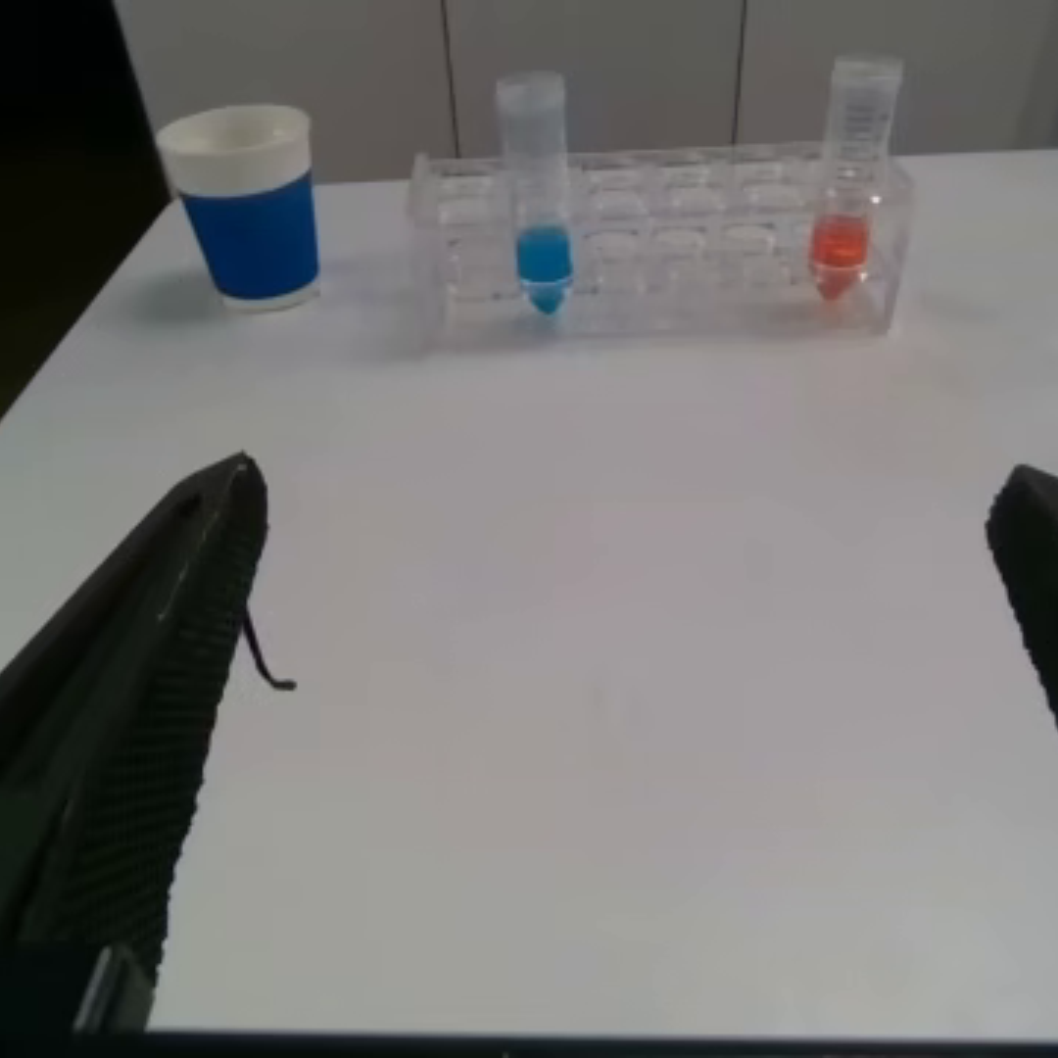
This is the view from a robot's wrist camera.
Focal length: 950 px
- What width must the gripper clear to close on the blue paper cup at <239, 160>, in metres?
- ~0.064 metres
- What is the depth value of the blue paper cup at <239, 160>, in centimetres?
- ~46.3 centimetres
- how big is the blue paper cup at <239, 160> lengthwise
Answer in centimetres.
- ~10.7 centimetres
